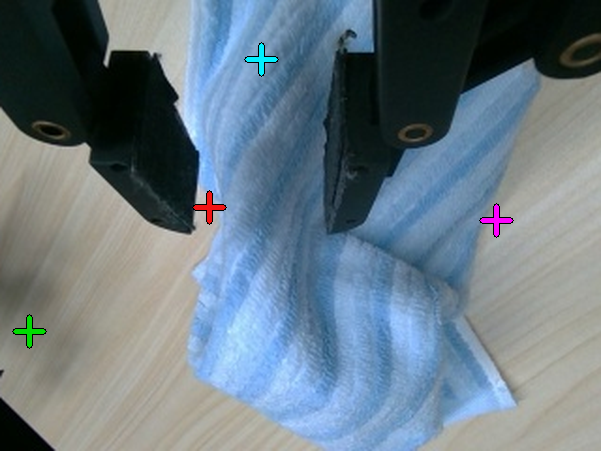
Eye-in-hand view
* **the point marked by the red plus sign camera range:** 8.7 in
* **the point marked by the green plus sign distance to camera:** 11.9 in
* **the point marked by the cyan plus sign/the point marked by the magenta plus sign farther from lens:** The point marked by the magenta plus sign
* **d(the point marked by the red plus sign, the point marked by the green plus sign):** 7.7 in
